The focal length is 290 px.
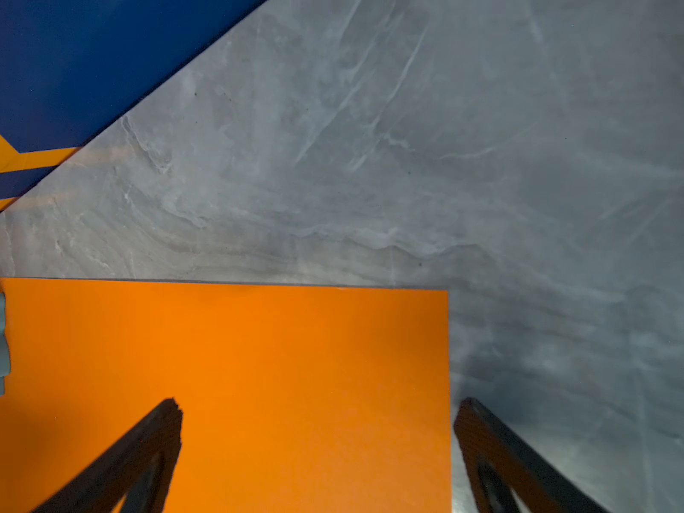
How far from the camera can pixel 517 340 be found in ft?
0.336

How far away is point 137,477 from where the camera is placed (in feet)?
0.234

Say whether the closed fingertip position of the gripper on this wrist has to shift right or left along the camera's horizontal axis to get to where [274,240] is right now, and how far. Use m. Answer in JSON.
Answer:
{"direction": "left", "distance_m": 0.023}

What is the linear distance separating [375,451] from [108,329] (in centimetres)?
15.8

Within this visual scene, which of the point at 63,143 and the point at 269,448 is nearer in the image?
the point at 269,448

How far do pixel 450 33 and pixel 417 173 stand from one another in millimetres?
46

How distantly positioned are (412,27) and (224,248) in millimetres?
114

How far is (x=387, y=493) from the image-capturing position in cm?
11.7

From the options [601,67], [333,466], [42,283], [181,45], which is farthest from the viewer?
[42,283]

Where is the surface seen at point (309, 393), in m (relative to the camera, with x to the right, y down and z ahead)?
(-0.015, 0.055, 0.124)

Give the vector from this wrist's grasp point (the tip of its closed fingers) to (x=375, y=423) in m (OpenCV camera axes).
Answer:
(0.020, 0.013, 0.021)

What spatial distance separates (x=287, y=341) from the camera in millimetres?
126

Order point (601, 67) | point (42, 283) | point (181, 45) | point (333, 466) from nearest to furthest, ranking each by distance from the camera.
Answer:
point (601, 67) < point (333, 466) < point (181, 45) < point (42, 283)

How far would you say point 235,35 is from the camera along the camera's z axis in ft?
0.412

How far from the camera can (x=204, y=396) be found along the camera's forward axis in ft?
0.460

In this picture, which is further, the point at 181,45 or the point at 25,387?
the point at 25,387

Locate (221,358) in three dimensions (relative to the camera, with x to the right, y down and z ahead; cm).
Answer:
(-5.9, 4.6, 13.6)

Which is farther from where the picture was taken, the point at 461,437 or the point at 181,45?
the point at 181,45

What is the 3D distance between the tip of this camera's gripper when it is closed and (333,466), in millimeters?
43

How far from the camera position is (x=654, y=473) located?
0.095 m

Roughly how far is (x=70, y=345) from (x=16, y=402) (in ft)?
0.255

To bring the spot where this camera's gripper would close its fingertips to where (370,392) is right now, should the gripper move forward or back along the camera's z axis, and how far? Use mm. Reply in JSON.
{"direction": "forward", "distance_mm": 21}

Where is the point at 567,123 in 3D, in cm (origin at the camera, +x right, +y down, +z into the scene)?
(7.0, -3.9, 9.5)

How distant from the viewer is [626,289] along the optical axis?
0.308 ft

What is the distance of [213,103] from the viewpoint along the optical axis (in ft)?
0.428

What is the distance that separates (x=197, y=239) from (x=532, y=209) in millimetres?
139

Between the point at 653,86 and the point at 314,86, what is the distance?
0.106 m
